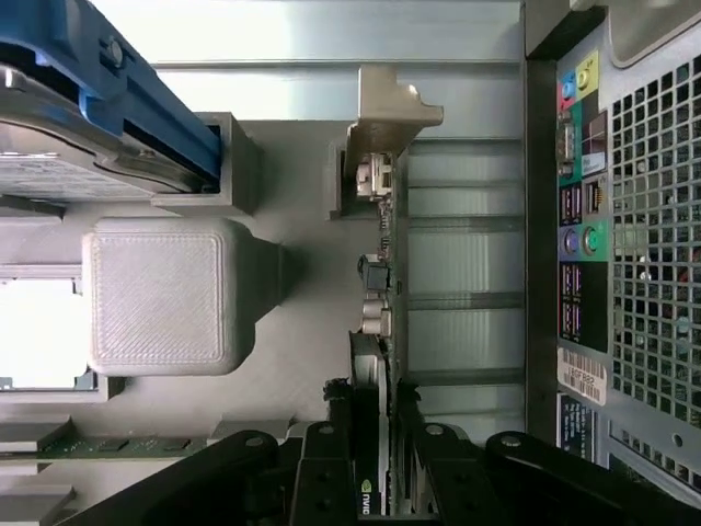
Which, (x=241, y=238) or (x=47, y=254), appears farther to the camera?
(x=47, y=254)

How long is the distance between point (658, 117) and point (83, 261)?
6.73 inches

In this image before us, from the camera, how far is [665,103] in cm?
13.9

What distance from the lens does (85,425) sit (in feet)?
0.700

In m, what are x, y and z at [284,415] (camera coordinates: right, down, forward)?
(-0.033, 0.074, 0.217)

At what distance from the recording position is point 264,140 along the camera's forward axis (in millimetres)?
215

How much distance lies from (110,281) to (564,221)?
191mm

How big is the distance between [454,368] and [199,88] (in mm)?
194

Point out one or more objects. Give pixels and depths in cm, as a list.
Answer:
- gpu (370, 377): 14.1 cm

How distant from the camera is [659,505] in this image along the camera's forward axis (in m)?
0.076

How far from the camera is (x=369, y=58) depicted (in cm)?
21.8

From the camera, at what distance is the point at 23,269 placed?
0.201 meters

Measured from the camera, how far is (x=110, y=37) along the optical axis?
89 mm

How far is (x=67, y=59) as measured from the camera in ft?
0.238

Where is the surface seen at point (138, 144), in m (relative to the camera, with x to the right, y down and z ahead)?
(-0.057, -0.033, 0.115)

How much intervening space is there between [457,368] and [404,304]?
0.145 feet

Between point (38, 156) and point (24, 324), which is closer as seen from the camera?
point (38, 156)
